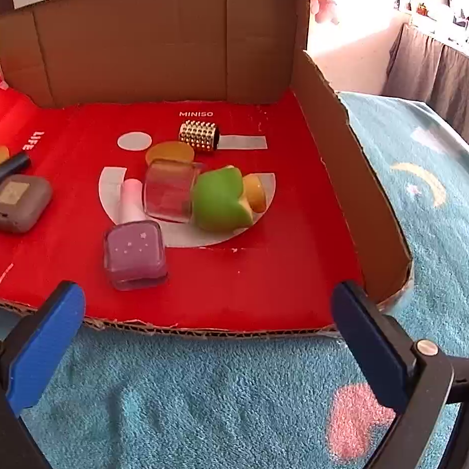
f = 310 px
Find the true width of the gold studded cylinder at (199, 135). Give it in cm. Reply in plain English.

A grasp on the gold studded cylinder at (199, 135) requires a jaw opening of about 3.4 centimetres.

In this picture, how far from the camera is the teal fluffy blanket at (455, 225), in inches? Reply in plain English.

From the viewpoint of this photo, the teal fluffy blanket at (455, 225) is 7.8 inches away.

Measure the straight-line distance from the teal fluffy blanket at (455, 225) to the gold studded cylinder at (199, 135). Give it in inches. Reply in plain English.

Straight-line distance, the teal fluffy blanket at (455, 225) to the gold studded cylinder at (199, 135): 9.4 inches.

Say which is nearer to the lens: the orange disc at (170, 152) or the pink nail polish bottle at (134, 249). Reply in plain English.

In this photo, of the orange disc at (170, 152) and the pink nail polish bottle at (134, 249), the one closer to the camera is the pink nail polish bottle.

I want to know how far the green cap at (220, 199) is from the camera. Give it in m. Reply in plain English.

From the viewpoint of this photo, the green cap at (220, 199) is 0.176 metres away.

